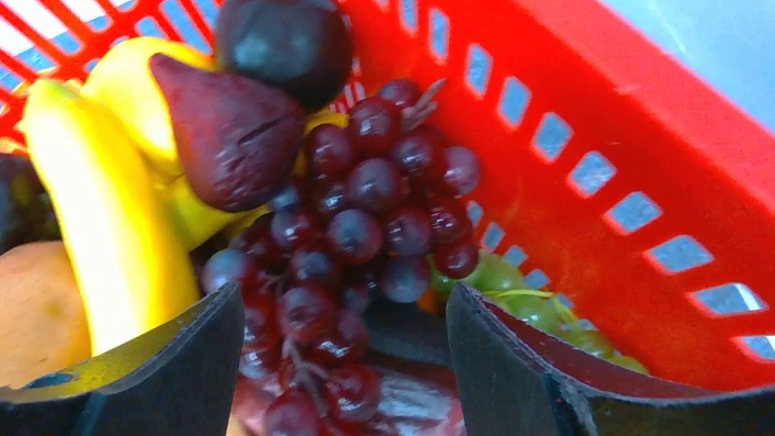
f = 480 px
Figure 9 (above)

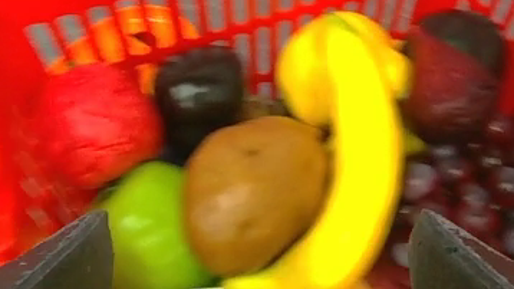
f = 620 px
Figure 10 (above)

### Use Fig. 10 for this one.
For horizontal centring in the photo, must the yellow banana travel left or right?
Left

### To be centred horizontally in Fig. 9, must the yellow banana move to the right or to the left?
Right

